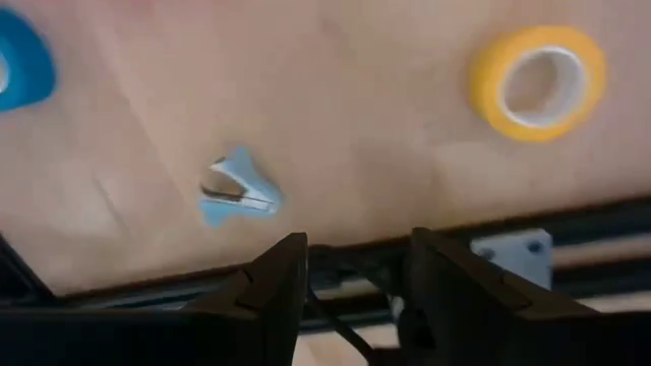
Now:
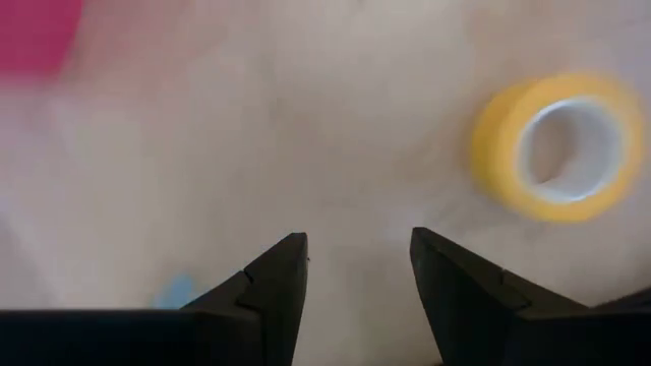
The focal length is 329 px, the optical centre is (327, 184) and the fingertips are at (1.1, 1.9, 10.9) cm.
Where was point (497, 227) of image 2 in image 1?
[478, 142]
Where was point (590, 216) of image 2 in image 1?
[550, 139]
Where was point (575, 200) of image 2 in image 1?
[540, 127]
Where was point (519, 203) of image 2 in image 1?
[497, 125]
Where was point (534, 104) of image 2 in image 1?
[520, 48]
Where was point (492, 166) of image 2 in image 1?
[481, 94]
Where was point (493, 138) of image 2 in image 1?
[485, 72]
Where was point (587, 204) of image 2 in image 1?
[548, 131]
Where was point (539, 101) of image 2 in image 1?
[525, 46]
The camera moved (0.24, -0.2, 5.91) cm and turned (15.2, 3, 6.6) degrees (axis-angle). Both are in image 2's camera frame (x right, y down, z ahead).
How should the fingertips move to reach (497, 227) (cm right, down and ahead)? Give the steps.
Same point in image 1: (478, 142)
Lens distortion: small
Without the rotation = (478, 142) rotated by (-15.2, -3, -6.6) degrees = (456, 214)
Disparity in x = 456 - 497 = -41 px
Pixels from centre = 456 - 327 = 129 px
Depth = (focal length × move right - pixels from centre × move ahead) / disparity = (329 × 0.24 - 129 × 5.91) / (-41) = (78.96 - 762.39) / (-41) = -683.43 / (-41) = 16.7 cm
Right of the camera = (x - centre x) × depth / focal length = (497 - 327) × 16.7 / 329 = 8.6 cm
Down from the camera = (y - centre y) × depth / focal length = (227 - 184) × 16.7 / 329 = 2.2 cm
Offset = (right, down, depth) - fingertips = (8.6, 2.2, 16.7) - (1.1, 1.9, 10.9) = (7.5, 0.3, 5.8) cm
Between the fingers? no
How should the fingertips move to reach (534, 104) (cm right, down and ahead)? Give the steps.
Same point in image 1: (520, 48)
Lens distortion: small
Without the rotation = (520, 48) rotated by (-15.2, -3, -6.6) degrees = (474, 126)
Disparity in x = 474 - 534 = -60 px
Pixels from centre = 474 - 327 = 147 px
Depth = (focal length × move right - pixels from centre × move ahead) / disparity = (329 × 0.24 - 147 × 5.91) / (-60) = (78.96 - 868.77) / (-60) = -789.81 / (-60) = 13.2 cm
Right of the camera = (x - centre x) × depth / focal length = (534 - 327) × 13.2 / 329 = 8.3 cm
Down from the camera = (y - centre y) × depth / focal length = (104 - 184) × 13.2 / 329 = -3.2 cm
Offset = (right, down, depth) - fingertips = (8.3, -3.2, 13.2) - (1.1, 1.9, 10.9) = (7.2, -5.1, 2.3) cm
Between the fingers? no
